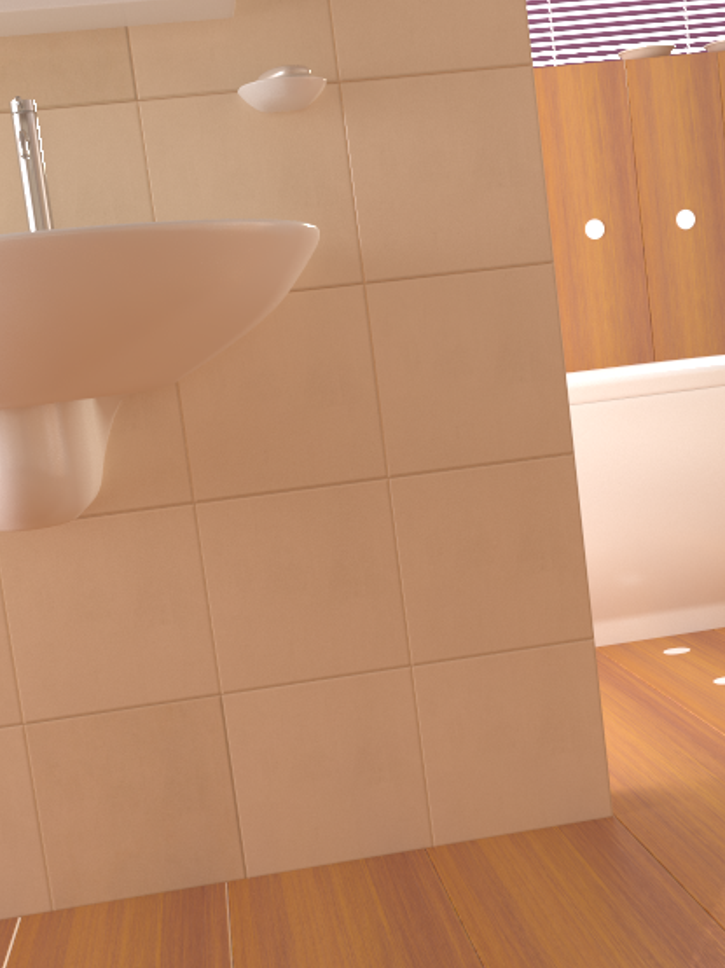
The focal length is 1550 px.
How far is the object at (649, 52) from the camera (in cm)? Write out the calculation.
Edge pixels: (618, 54), (674, 47)
Actual size: about 16.9 cm
Size in pixels = sqrt((674 - 618)^2 + (54 - 47)^2) = 56 px
Distance from the camera = focal length * actual size / size in pixels = 1550 * 16.9 / 56 = 467.8 cm
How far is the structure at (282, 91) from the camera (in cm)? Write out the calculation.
Edge pixels: (238, 93), (325, 87)
Actual size: about 11.4 cm
Size in pixels = sqrt((325 - 238)^2 + (93 - 87)^2) = 87 px
Distance from the camera = focal length * actual size / size in pixels = 1550 * 11.4 / 87 = 203.1 cm
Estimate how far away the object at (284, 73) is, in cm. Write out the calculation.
Edge pixels: (260, 74), (311, 70)
Actual size: about 6.6 cm
Size in pixels = sqrt((311 - 260)^2 + (74 - 70)^2) = 51 px
Distance from the camera = focal length * actual size / size in pixels = 1550 * 6.6 / 51 = 200.6 cm
